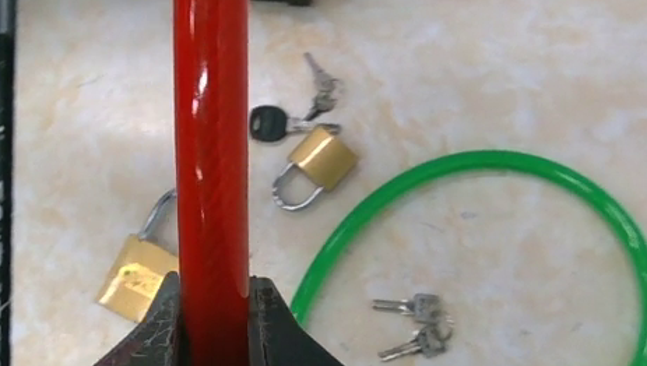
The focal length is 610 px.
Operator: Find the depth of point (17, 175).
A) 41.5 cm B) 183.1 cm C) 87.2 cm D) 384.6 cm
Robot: A) 41.5 cm
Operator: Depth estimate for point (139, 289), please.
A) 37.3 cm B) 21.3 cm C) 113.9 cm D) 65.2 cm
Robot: A) 37.3 cm
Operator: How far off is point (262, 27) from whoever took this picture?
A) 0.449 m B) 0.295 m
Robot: A) 0.449 m
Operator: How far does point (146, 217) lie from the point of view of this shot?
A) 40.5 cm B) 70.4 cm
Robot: A) 40.5 cm
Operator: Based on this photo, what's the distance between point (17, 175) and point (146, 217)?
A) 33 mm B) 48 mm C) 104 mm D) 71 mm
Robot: C) 104 mm
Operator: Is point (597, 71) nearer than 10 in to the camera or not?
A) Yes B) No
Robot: B) No
